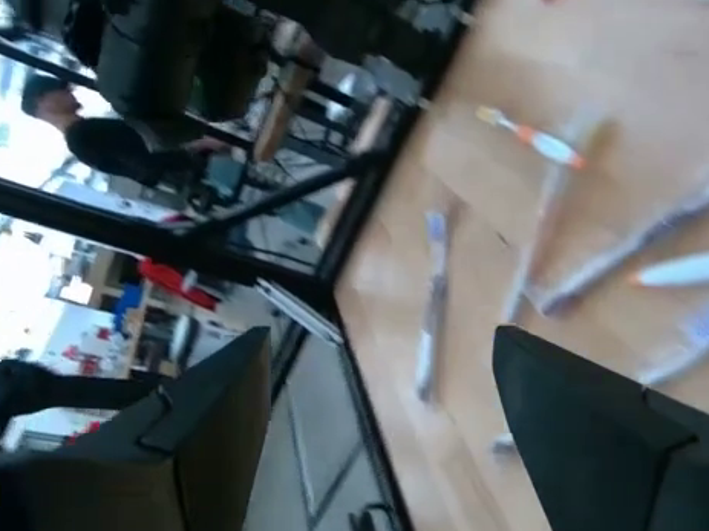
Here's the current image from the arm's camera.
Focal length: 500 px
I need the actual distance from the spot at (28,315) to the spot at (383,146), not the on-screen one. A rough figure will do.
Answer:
approx 496 cm
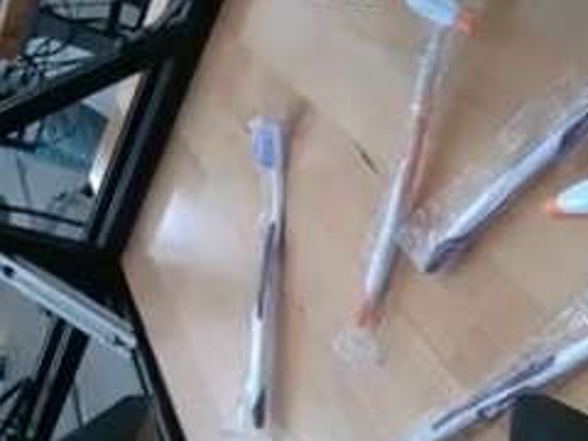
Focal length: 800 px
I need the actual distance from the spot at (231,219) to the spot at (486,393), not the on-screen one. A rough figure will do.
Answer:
approx 28 cm
